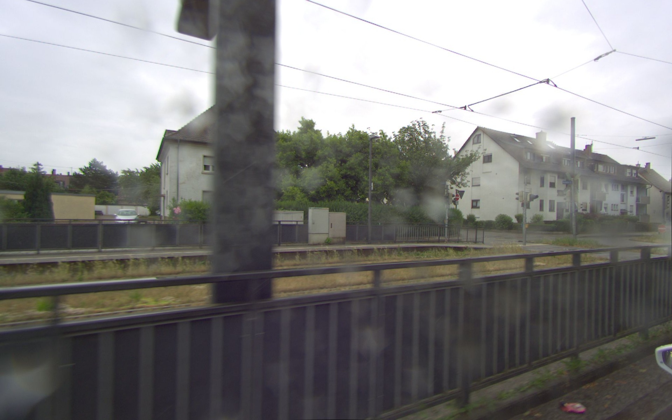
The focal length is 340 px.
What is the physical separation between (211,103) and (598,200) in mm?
59521

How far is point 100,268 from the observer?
26.4 ft

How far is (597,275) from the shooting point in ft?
10.5

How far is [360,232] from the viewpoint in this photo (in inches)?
597

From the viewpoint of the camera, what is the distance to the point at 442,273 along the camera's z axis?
328 inches

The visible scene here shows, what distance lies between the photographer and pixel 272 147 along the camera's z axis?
1648 millimetres

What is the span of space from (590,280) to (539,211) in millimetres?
38133

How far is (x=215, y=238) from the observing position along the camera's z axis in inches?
475

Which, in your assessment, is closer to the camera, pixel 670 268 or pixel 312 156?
pixel 670 268

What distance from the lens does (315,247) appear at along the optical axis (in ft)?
37.2

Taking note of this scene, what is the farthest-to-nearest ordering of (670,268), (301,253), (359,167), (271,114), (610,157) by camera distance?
(610,157) > (359,167) > (301,253) > (670,268) > (271,114)

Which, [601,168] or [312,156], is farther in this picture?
[601,168]

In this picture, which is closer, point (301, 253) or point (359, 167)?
point (301, 253)

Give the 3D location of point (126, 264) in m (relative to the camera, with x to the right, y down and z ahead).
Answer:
(-5.24, 1.24, 8.51)

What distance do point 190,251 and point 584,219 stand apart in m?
41.2

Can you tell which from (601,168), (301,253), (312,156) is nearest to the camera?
(301,253)

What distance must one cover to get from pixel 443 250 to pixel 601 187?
47.0 m

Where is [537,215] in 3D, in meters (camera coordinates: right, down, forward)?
(20.85, 0.30, 36.20)

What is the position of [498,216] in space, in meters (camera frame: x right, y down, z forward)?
(17.50, 0.42, 37.65)

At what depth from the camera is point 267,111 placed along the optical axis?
164 cm

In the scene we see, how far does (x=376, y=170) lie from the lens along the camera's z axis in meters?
23.5

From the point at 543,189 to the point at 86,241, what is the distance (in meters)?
44.2

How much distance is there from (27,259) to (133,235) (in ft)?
10.5
